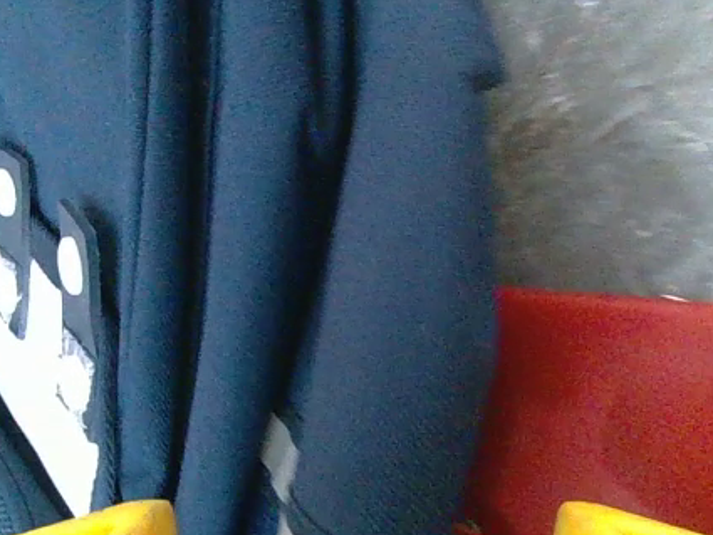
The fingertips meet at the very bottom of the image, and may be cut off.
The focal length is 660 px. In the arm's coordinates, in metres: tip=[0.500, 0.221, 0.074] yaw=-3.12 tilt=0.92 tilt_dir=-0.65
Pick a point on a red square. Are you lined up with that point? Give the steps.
Red square: at (626, 426)
Spot straight below the gripper: (391, 525)
Offset right in the picture: about 0.021 m
Offset up in the picture: about 0.014 m
Picture right, in the arm's axes = (cos(yaw), sin(yaw)) = (cos(-3.12), sin(-3.12)) = (-1.000, -0.022)
Picture up, in the arm's axes = (-sin(yaw), cos(yaw)) = (0.022, -1.000)
Move = offset right * picture right + offset up * picture up = 0.021 * (-1.000, -0.022) + 0.014 * (0.022, -1.000) = (-0.021, -0.014) m
Target = tip + move = (0.500, 0.221) + (-0.021, -0.014) = (0.479, 0.207) m
Length of the move = sqrt((-0.021)^2 + (-0.014)^2) = 0.025 m
Lined up (within 0.02 m)? 0.025 >= 0.02, so no
